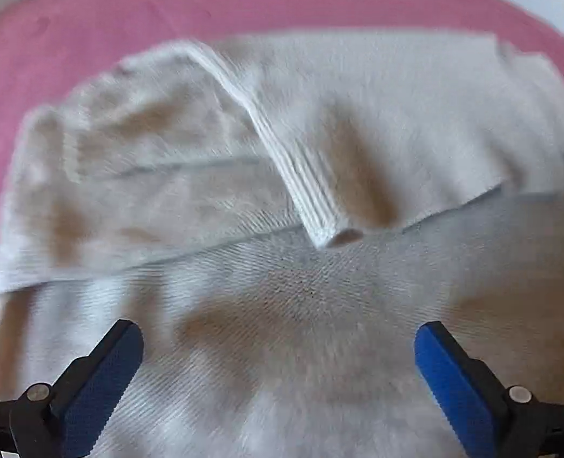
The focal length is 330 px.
The ribbed cuff @ (329,225) lies at roughly 15.7 cm from the camera.
Relative to the camera, the cream knit sweater @ (313,322) sits at a depth of 14.8 cm.
The spot at (389,183) is at a depth of 17.8 cm.
In the depth comparison of the spot at (327,251) and the spot at (177,26), the closer one is the spot at (327,251).
Relative to the camera, the spot at (462,182) sits at a depth of 18.0 cm.
Looking at the spot at (29,250) and the spot at (176,92), the camera sits closer to the spot at (29,250).
The scene depth at the spot at (228,366) is 13.7 cm.
